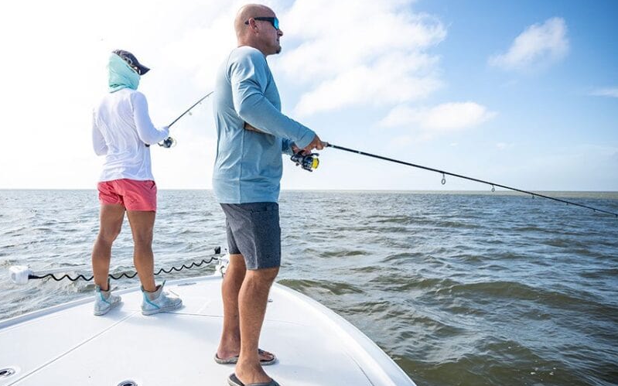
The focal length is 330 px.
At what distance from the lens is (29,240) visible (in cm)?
1033

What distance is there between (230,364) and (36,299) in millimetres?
5083

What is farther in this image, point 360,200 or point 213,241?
point 360,200

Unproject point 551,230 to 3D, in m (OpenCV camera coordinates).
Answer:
(10.74, 1.73, 16.15)

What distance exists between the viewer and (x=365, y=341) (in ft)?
7.18

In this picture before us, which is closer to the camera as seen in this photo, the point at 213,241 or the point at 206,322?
the point at 206,322

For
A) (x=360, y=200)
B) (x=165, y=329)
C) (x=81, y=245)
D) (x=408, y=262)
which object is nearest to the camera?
(x=165, y=329)

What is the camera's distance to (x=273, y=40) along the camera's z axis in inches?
77.8

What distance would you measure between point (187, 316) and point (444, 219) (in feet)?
67.2

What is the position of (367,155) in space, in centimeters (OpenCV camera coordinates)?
(52, -35, 320)

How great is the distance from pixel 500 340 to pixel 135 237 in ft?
13.9

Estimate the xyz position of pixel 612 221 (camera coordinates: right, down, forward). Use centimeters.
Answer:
(1896, 186, 2316)

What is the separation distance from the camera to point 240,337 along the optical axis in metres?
1.98

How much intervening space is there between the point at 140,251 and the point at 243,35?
1.76 meters

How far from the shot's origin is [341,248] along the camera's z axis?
9.61 meters

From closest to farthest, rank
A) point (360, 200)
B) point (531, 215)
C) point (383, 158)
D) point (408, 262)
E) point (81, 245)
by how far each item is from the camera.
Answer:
point (383, 158), point (408, 262), point (81, 245), point (531, 215), point (360, 200)

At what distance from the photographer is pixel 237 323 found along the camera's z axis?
2016 mm

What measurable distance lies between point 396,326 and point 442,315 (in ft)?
2.78

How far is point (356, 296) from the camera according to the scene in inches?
218

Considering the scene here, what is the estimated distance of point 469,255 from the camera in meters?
9.18

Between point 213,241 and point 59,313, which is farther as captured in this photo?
point 213,241

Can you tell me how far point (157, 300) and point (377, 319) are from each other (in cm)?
317

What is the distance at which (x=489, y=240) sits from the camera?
40.1 feet
